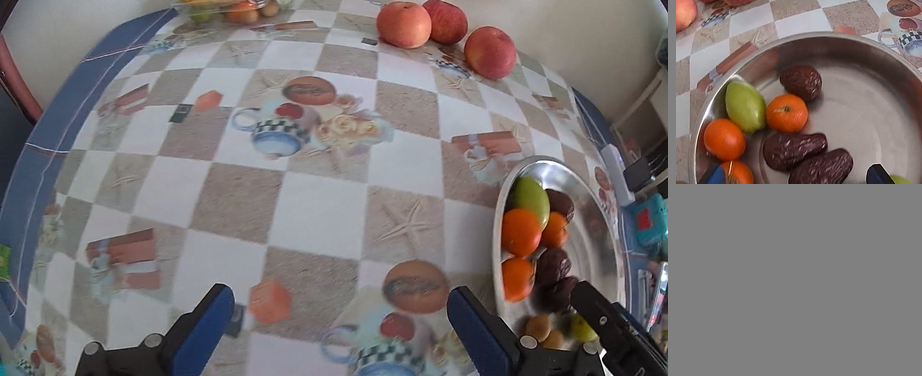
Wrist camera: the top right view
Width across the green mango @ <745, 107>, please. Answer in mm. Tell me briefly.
Something like 39 mm.

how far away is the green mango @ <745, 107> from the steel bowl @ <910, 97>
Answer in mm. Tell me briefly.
~151 mm

